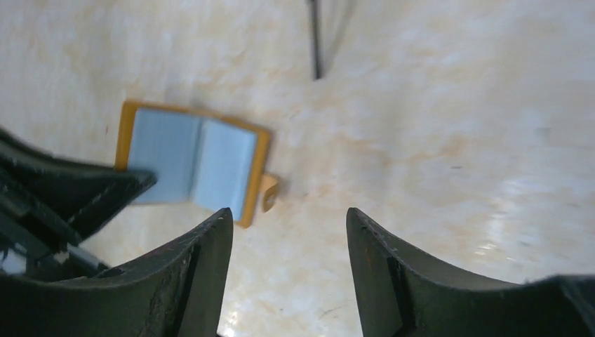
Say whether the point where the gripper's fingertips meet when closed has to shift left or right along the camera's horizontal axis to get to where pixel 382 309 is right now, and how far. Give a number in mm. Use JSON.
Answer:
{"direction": "right", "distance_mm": 29}

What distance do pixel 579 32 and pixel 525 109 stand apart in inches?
2.15

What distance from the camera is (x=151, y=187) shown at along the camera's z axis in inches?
11.48

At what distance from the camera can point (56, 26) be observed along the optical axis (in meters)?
0.401

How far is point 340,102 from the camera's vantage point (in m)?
0.264

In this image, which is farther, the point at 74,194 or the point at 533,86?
the point at 74,194

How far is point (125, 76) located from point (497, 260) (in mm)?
424

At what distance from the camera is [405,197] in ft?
0.828

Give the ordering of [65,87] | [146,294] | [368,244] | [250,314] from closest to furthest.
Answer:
[146,294]
[368,244]
[250,314]
[65,87]

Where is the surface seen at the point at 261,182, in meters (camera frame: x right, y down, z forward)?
(-0.036, 0.011, 0.299)

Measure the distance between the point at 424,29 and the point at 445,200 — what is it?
0.440 feet

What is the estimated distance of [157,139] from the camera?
0.916ft

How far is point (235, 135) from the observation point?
0.957ft

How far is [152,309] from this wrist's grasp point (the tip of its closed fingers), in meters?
0.090

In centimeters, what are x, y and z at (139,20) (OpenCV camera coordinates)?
(-18.1, -17.2, 34.3)

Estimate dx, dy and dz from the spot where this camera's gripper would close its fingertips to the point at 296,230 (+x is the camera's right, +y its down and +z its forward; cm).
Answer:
(0.3, 3.8, 14.7)

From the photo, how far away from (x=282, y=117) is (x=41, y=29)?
0.388 metres

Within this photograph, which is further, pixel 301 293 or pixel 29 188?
pixel 301 293

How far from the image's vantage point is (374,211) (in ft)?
0.866

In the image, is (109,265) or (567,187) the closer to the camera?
(567,187)

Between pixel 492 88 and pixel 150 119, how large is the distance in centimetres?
27.9

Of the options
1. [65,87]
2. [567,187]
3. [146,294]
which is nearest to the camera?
[146,294]

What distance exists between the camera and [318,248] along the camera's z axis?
289 mm

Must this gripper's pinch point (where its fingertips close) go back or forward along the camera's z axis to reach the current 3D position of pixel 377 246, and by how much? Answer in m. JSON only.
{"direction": "back", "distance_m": 0.053}

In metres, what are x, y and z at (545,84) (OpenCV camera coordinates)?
(0.171, -0.059, 0.207)

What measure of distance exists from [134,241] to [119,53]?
0.235 m

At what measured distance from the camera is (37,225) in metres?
0.229
